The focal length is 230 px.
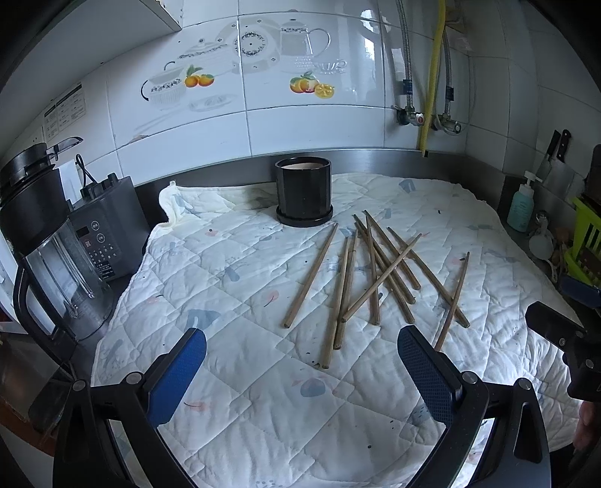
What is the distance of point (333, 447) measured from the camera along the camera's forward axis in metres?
0.145

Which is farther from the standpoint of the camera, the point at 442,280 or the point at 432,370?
the point at 442,280

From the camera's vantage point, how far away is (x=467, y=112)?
0.470 metres

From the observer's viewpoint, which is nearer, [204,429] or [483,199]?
[204,429]

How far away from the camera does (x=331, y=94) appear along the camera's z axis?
1.385 ft

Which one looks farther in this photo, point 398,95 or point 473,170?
point 473,170

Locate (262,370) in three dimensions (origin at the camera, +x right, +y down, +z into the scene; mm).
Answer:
(-38, 109, 209)

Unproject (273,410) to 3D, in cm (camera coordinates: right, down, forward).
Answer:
(-2.5, 13.4, 17.6)

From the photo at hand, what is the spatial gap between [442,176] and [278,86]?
521mm

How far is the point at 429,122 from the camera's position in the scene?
0.471 meters

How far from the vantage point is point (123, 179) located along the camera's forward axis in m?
0.342

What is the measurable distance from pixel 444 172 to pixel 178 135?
0.717m

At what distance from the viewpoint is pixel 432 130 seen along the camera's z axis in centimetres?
50.2

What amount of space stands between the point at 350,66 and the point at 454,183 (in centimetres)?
47.2

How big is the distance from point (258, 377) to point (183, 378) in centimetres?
13.9

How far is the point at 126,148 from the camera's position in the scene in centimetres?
38.1

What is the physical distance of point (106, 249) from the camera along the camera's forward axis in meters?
0.301
